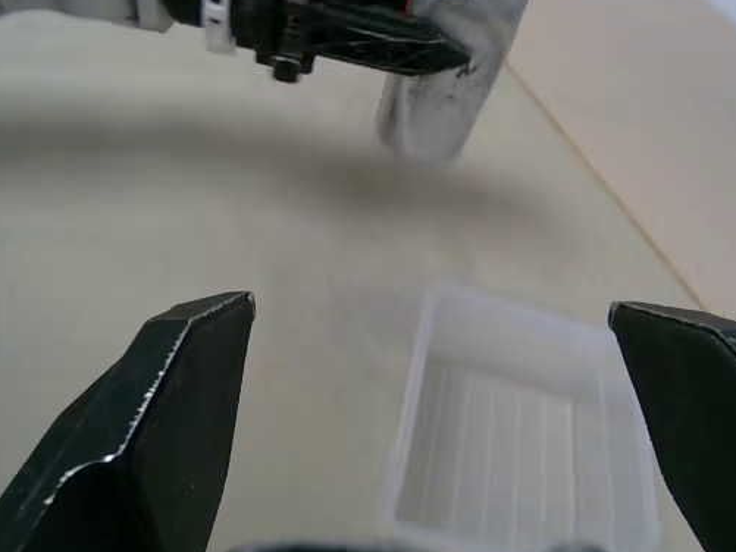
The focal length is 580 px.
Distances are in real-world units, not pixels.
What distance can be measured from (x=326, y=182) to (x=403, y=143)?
0.054 metres

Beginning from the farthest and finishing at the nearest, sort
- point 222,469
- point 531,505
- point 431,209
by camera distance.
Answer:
point 431,209 > point 531,505 > point 222,469

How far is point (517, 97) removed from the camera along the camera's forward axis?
0.450 m

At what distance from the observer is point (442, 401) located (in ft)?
0.884

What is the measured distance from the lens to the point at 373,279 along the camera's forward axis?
0.995 ft

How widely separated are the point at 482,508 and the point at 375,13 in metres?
0.218

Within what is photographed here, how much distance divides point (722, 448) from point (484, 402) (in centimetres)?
20.6

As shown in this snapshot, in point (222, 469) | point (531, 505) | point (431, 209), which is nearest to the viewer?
point (222, 469)

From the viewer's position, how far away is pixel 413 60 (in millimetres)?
262

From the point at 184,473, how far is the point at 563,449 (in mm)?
234

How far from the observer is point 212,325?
0.271 feet

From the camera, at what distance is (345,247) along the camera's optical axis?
31.3 cm

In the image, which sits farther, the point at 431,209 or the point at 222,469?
the point at 431,209

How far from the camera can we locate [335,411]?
253mm

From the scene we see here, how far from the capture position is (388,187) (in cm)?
34.9

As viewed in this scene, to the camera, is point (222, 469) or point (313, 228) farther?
point (313, 228)

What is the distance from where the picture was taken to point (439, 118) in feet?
0.970

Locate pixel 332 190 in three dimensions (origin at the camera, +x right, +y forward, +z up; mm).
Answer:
(-20, 338, 50)

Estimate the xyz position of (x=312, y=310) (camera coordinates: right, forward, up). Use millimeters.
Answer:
(-27, 284, -17)

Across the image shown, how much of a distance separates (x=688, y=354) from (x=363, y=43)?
0.708 ft

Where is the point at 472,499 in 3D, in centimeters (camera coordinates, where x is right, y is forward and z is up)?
(4.4, 24.3, -9.4)

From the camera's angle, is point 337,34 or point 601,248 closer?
point 337,34

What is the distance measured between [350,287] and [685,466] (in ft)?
0.737
